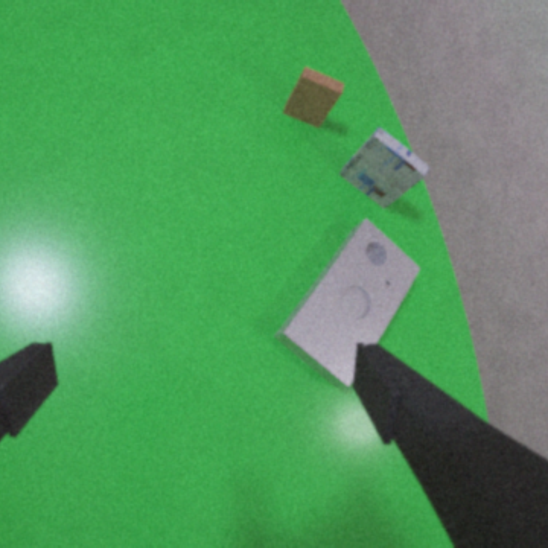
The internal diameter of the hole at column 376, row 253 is 0.030 m.
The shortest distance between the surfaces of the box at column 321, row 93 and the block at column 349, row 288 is 0.149 m.
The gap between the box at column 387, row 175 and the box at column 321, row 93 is 0.064 m.
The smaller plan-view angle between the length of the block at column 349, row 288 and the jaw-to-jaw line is 51°.
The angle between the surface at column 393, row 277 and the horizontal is 1°.
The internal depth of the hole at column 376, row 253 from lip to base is 0.018 m.
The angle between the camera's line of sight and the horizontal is 67°.
